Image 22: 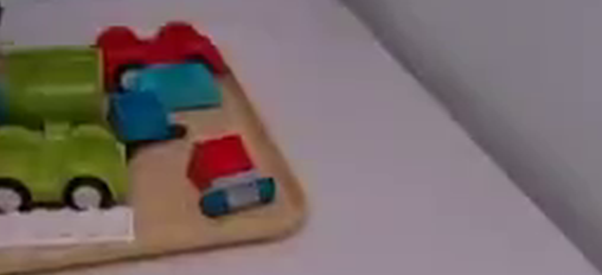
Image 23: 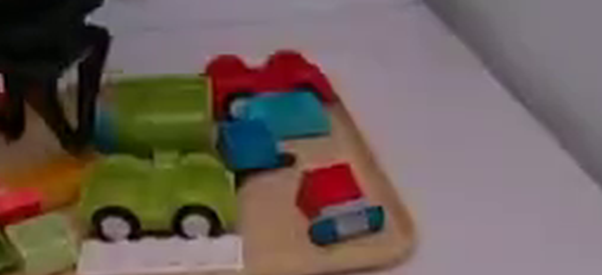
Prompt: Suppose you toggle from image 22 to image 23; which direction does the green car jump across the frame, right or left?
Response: right

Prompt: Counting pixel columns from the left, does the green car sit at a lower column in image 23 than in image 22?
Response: no

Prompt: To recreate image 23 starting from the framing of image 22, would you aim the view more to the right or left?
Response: left

